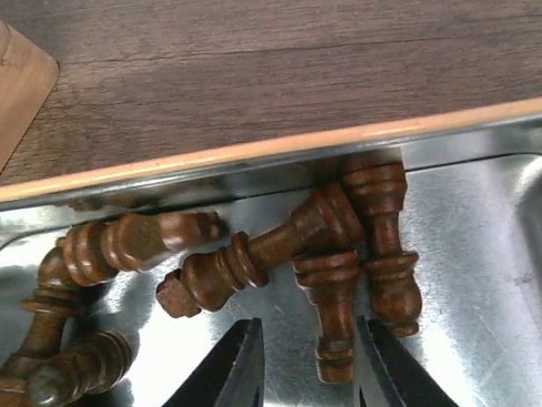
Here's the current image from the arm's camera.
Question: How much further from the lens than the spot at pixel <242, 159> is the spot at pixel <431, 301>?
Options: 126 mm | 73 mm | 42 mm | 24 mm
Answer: 42 mm

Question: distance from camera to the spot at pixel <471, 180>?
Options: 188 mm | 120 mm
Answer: 120 mm

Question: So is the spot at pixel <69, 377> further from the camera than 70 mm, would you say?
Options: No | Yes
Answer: Yes

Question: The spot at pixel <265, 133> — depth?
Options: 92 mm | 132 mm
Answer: 132 mm

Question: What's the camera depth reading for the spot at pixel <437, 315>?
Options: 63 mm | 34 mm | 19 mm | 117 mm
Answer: 117 mm

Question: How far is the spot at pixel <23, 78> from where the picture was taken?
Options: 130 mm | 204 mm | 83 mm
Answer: 130 mm

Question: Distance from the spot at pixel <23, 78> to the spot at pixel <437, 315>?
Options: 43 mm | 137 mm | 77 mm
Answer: 137 mm

